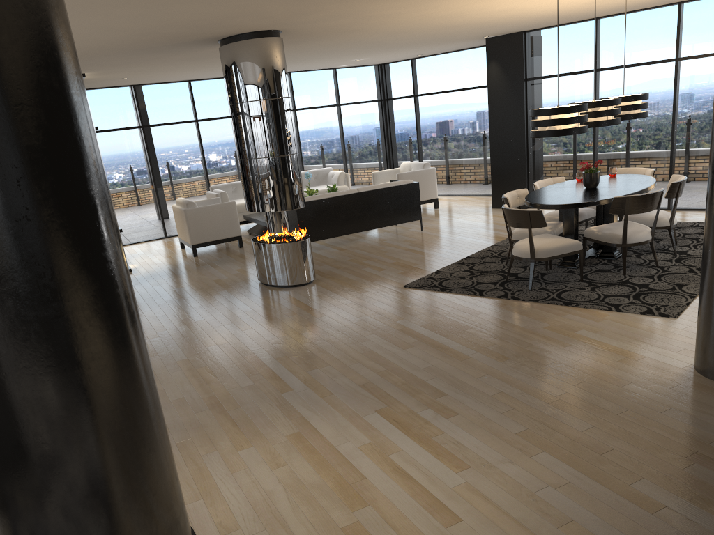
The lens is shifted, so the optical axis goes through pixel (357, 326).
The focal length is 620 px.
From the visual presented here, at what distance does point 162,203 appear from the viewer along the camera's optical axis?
1157 cm

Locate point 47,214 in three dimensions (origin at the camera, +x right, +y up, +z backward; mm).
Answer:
(-950, 342, -1886)

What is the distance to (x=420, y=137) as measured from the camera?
42.0ft

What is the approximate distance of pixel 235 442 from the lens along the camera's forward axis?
3.82m

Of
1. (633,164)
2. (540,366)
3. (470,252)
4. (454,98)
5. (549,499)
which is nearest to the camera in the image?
(549,499)

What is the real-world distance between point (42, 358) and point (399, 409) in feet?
7.91

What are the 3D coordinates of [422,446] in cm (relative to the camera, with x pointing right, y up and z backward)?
(38, -69, -353)

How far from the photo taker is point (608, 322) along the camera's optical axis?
503 centimetres

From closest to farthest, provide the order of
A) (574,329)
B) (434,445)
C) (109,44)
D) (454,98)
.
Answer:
(434,445) → (574,329) → (109,44) → (454,98)

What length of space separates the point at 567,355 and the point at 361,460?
1918mm

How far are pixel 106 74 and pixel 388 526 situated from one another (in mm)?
8146

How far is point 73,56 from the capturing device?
6.32ft

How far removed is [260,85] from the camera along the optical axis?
21.2ft

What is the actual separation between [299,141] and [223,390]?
8885 mm

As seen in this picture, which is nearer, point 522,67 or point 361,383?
point 361,383

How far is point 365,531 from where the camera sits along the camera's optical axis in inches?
113

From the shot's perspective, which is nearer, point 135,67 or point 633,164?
point 135,67

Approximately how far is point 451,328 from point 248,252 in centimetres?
500

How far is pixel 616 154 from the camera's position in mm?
9228

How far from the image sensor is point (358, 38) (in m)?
7.96

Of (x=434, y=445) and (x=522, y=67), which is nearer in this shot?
(x=434, y=445)

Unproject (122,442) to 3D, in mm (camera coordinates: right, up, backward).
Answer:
(-828, -408, -2171)

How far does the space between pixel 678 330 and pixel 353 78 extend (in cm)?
980
